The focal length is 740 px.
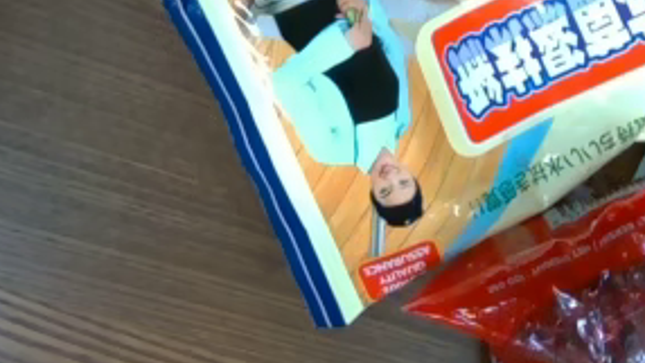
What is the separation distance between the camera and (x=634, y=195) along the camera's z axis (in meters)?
0.236

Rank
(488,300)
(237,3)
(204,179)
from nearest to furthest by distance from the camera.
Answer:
(237,3)
(488,300)
(204,179)

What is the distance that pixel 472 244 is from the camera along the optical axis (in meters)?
0.254

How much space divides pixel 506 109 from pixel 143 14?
0.131 metres

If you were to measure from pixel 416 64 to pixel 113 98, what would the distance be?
10.9cm

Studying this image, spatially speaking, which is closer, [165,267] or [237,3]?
[237,3]

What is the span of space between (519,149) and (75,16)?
16.1cm

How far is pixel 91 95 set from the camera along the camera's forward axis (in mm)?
263

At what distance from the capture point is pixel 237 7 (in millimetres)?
223

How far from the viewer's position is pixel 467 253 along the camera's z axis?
25.7cm

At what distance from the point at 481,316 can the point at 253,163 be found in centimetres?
9.2

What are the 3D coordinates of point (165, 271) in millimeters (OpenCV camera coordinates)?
(-60, 34, 286)

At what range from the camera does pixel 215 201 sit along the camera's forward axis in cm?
28.0

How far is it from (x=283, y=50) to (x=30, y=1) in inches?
3.72

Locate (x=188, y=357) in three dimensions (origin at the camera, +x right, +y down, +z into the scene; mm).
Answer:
(-53, 70, 297)

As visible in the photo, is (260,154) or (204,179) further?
(204,179)

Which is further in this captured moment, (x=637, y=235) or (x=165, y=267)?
(x=165, y=267)

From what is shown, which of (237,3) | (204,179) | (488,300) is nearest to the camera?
(237,3)

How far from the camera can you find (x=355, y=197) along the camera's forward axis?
0.245 m

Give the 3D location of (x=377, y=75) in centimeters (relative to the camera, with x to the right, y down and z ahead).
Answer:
(1.8, -3.4, 23.3)

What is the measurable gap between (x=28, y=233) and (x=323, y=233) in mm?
112

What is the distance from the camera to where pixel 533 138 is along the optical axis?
0.823 feet

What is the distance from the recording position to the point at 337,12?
0.740 ft
